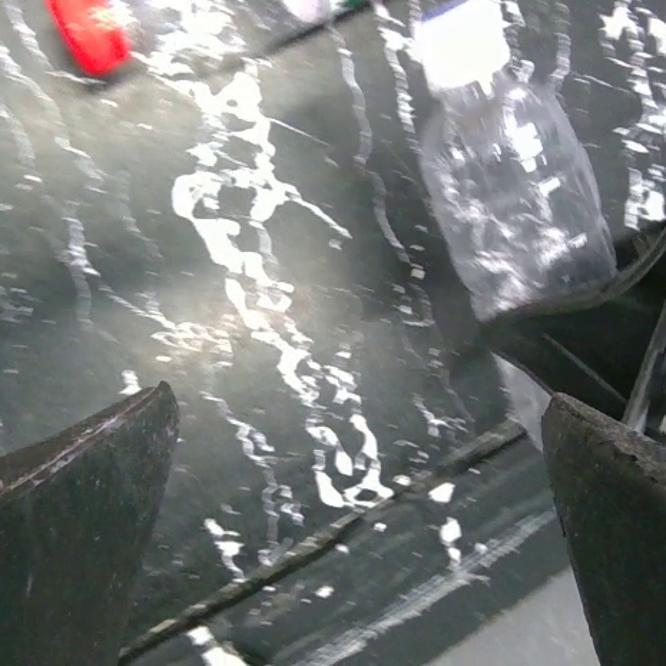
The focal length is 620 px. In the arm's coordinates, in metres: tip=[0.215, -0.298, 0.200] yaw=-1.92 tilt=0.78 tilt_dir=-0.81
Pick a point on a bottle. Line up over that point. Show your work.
Bottle: pixel (199, 27)
Going straight down, the gripper lands at: (218, 302)
Error right in the image: about -0.004 m
Error up in the image: about 0.131 m
Image right, in the arm's axes = (cos(yaw), sin(yaw)) = (cos(-1.92), sin(-1.92)) = (-0.342, -0.940)
Image up, in the arm's axes = (-sin(yaw), cos(yaw)) = (0.940, -0.342)
Move = error right * image right + error up * image up = -0.004 * (-0.342, -0.940) + 0.131 * (0.940, -0.342) = (0.125, -0.041) m
Goal = tip + move = (0.215, -0.298) + (0.125, -0.041) = (0.340, -0.339) m
Distance to move = sqrt(0.125^2 + (-0.041)^2) = 0.132 m
Already lined up (within 0.02 m)? 0.132 >= 0.02, so no
